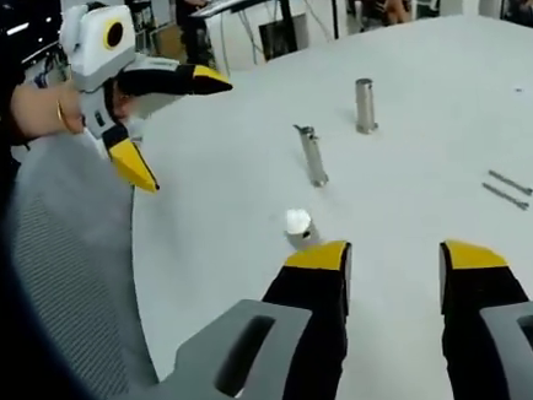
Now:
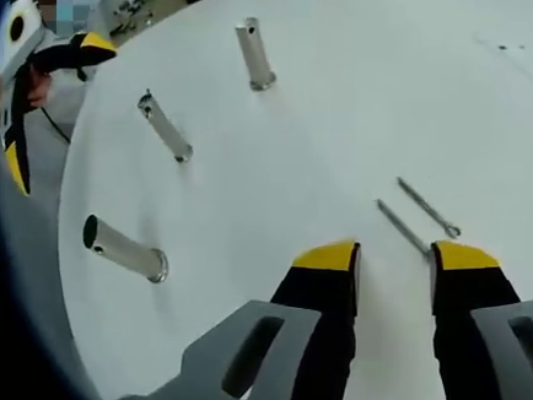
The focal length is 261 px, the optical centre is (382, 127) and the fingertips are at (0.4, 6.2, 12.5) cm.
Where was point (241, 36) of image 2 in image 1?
[359, 90]
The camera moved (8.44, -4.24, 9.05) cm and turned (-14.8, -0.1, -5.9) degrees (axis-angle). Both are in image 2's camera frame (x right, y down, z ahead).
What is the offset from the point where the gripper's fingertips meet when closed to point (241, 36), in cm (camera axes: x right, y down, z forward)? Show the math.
Same point in image 1: (359, 90)
Lens distortion: too large to triangulate
Depth by eye ≈ 17.7 cm
Right of the camera ≈ -11.3 cm
Down from the camera ≈ -7.3 cm
From the fingertips = (right, down, depth) - fingertips = (-11.3, -7.3, 17.7) - (0.4, 6.2, 12.5) = (-11.7, -13.5, 5.2) cm
Is that point where the fingertips would close? no
